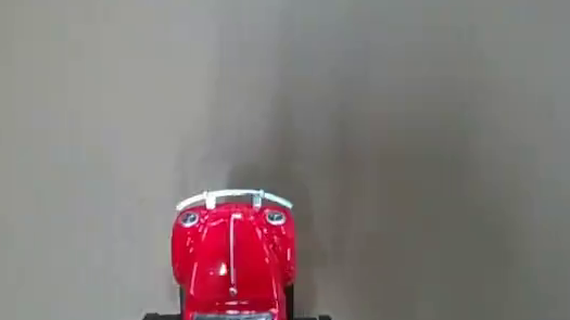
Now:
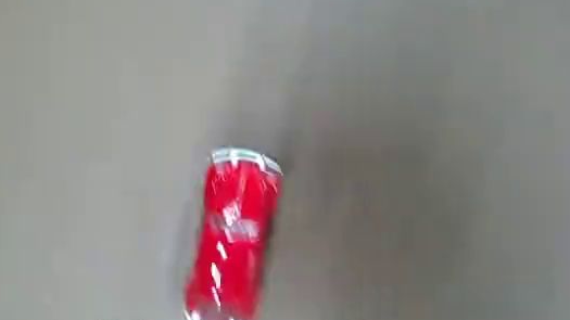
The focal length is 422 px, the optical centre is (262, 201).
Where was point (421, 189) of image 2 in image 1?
[491, 135]
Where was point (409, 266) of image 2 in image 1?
[493, 233]
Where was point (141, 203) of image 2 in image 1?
[155, 210]
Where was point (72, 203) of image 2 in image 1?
[76, 223]
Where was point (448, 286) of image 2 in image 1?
[548, 251]
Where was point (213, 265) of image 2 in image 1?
moved
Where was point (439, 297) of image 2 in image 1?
[538, 266]
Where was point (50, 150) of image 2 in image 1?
[43, 166]
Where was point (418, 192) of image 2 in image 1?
[488, 140]
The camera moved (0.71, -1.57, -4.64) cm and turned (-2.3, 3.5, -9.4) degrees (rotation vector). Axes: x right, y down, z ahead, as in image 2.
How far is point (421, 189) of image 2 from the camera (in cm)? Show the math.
In image 1: (491, 135)
Lens distortion: small
With the camera's turn undone = (491, 135) rotated by (2.3, -3.5, 9.4) degrees = (469, 155)
Shift in x = 469 - 421 = 48 px
Pixels from centre = 469 - 262 = 207 px
Depth = (focal length × move right - pixels from centre × move ahead) / shift = (422 × 0.71 - 207 × (-4.64)) / 48 = (299.62 - (-960.48)) / 48 = 1260.1 / 48 = 26.3 cm
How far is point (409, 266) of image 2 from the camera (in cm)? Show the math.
In image 1: (493, 233)
Lens distortion: small
With the camera's turn undone = (493, 233) rotated by (2.3, -3.5, 9.4) degrees = (453, 249)
Shift in x = 453 - 409 = 44 px
Pixels from centre = 453 - 262 = 191 px
Depth = (focal length × move right - pixels from centre × move ahead) / shift = (422 × 0.71 - 191 × (-4.64)) / 44 = (299.62 - (-886.24)) / 44 = 1185.86 / 44 = 27.0 cm
